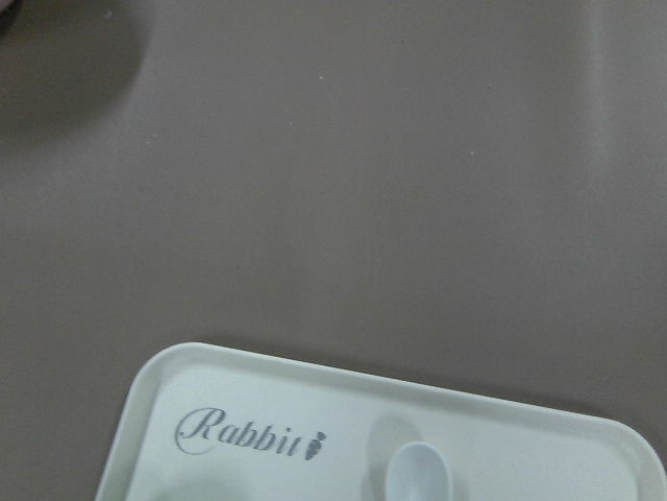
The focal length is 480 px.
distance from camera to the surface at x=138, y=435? roughly 0.282 m
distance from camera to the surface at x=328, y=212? roughly 0.326 m
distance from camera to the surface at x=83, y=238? roughly 0.324 m
